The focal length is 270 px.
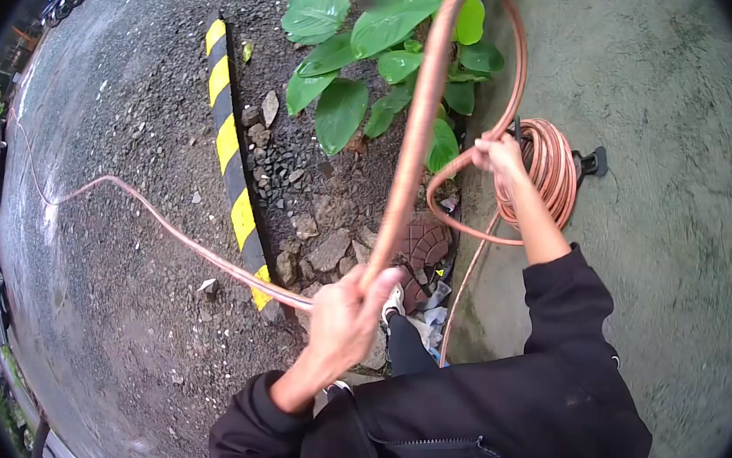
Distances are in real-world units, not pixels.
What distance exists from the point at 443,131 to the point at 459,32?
0.33 metres

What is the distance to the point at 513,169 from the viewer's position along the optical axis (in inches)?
13.44

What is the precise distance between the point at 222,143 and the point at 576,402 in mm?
1401

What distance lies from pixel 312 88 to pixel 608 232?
0.78 metres

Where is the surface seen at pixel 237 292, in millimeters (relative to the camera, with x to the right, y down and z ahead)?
(-662, 324, 1256)

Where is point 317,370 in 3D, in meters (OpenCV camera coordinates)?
(-0.045, 0.131, 0.224)

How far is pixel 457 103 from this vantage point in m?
0.89

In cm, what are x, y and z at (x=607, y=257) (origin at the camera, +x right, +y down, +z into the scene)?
(43.6, 4.9, 34.1)

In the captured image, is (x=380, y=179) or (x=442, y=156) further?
(x=380, y=179)

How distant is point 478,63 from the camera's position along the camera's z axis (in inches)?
26.83

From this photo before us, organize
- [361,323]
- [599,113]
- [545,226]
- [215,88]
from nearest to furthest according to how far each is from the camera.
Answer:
[361,323] < [545,226] < [599,113] < [215,88]

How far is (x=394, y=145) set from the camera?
120.9cm

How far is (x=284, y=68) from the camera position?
4.018ft

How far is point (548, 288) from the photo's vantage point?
10.77 inches

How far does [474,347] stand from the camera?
0.84m

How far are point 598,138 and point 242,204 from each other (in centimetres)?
129.2

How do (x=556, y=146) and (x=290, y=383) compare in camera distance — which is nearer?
(x=290, y=383)

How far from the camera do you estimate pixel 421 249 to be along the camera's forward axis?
115.9cm

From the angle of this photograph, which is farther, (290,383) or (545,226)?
(545,226)

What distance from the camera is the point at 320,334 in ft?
0.76

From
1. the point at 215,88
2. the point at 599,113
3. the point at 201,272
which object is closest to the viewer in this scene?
the point at 599,113

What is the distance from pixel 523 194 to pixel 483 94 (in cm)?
94.7

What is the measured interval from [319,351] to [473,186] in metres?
1.02
